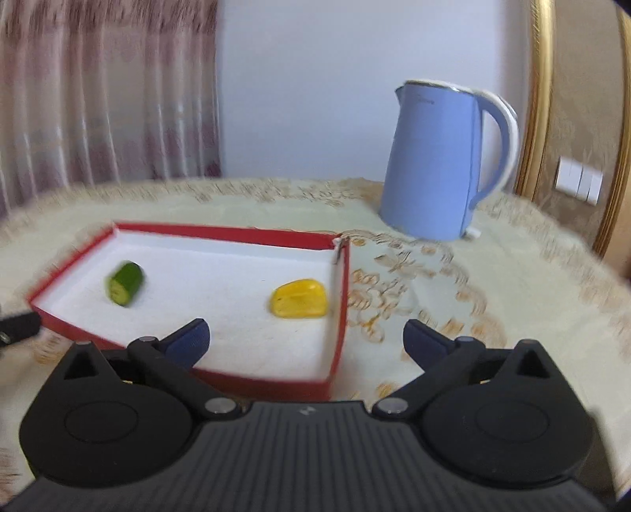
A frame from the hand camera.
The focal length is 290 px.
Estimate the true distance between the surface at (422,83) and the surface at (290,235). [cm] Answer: approximately 27.6 centimeters
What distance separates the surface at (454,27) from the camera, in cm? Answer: approximately 64.9 centimeters
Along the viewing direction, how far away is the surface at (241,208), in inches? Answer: approximately 18.9 inches
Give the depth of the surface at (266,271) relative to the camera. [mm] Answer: approximately 319 millimeters
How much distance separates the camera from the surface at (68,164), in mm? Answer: approximately 711 millimeters
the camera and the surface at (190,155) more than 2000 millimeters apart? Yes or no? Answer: no
